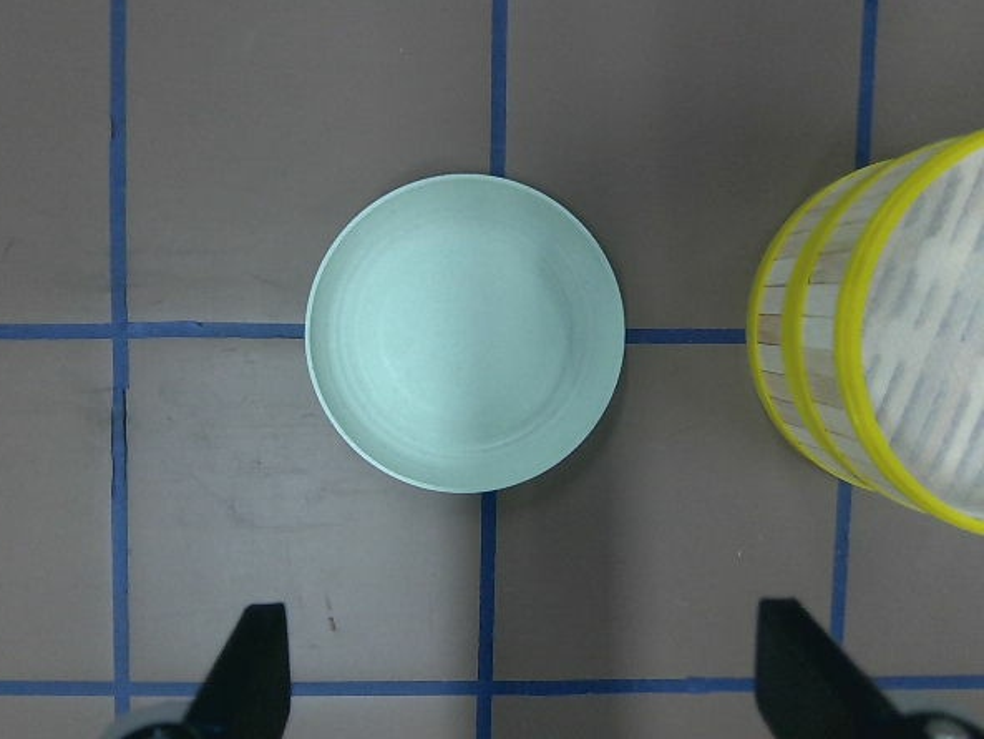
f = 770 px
The in-plane displacement between the gripper axis and the plate at column 465, row 336 amounts to 8 mm left and 25 mm up.
The approach-axis offset between the TCP and the plate at column 465, row 336 is 347 mm.
